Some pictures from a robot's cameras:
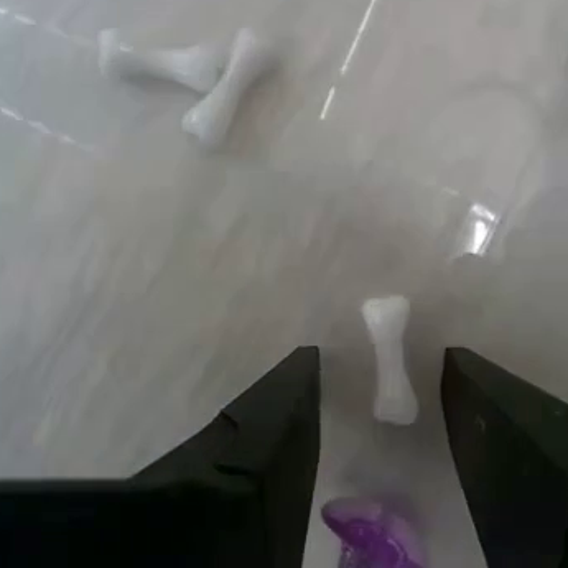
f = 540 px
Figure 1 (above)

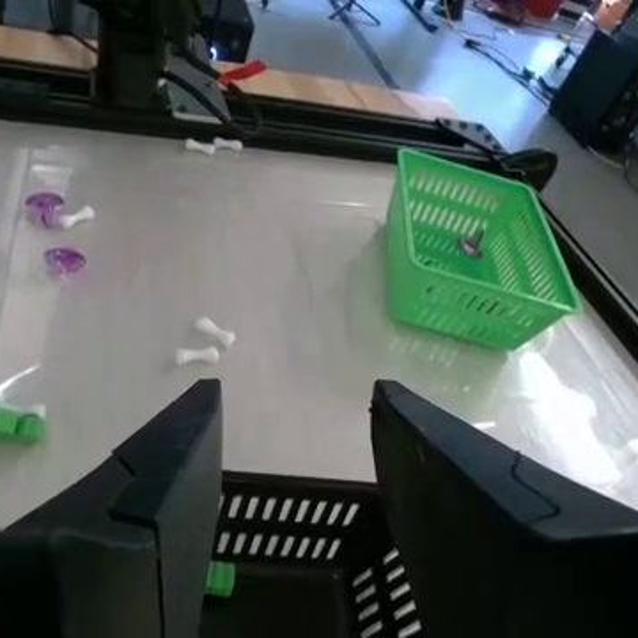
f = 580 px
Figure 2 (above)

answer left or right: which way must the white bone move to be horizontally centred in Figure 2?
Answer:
right
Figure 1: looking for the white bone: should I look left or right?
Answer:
right
